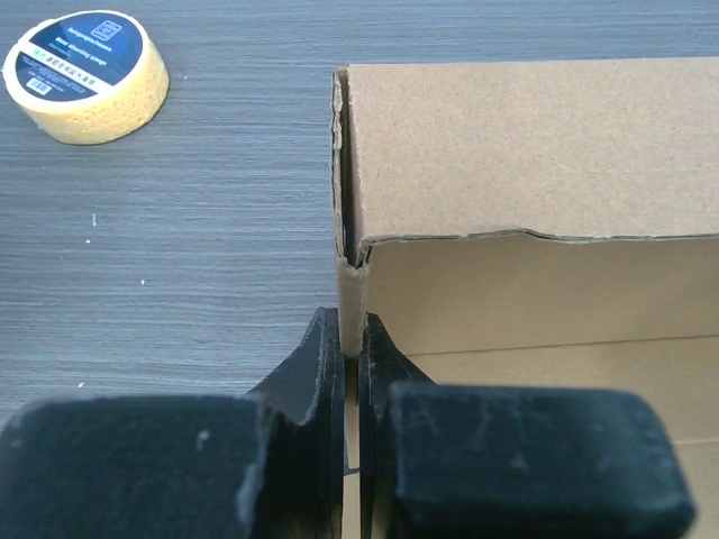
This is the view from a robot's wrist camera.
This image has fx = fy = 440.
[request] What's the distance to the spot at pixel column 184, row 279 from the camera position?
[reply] about 29.3 centimeters
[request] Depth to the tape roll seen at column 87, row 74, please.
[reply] about 31.7 centimeters
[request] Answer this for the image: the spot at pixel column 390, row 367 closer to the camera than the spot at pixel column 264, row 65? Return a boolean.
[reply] true
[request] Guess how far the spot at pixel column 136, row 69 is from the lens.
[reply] about 32.0 centimeters
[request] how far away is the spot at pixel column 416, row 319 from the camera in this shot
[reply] about 21.4 centimeters
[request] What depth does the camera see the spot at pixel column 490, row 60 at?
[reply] about 36.6 centimeters
